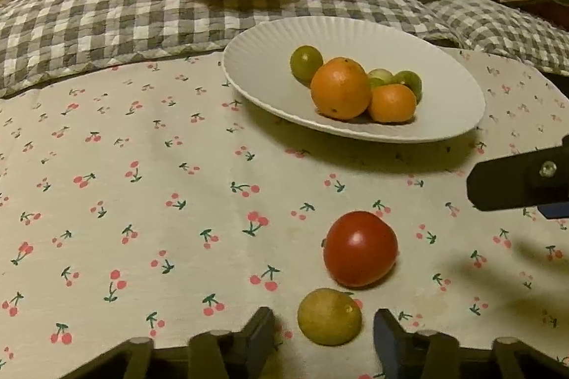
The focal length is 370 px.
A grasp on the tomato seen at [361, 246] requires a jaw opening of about 3.8 centimetres.
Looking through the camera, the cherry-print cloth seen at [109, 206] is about 20.0 centimetres away.
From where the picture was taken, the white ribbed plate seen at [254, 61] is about 27.7 centimetres away.
